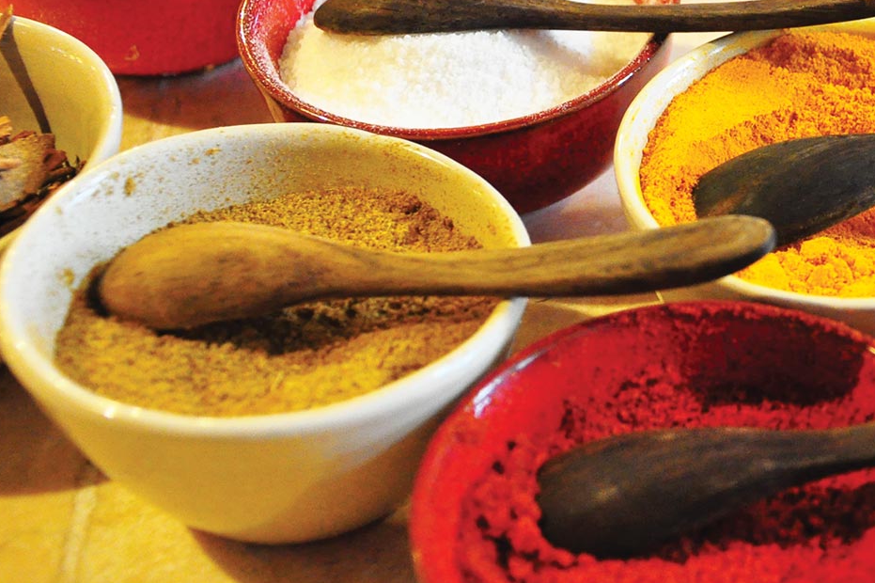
Which of the two, the spot at <53, 60> or the white ceramic bowl at <244, 449>, is further from the camera?
The spot at <53, 60>.
distance camera the light wooden spoon at <331, 267>
289 millimeters.
Q: distance between the light wooden spoon at <331, 267> and the bowl of white salt at <468, 73>?
79 millimeters.
Can you see whether the spot at <31, 577> or the spot at <743, 88> is farther from the camera?
The spot at <743, 88>.
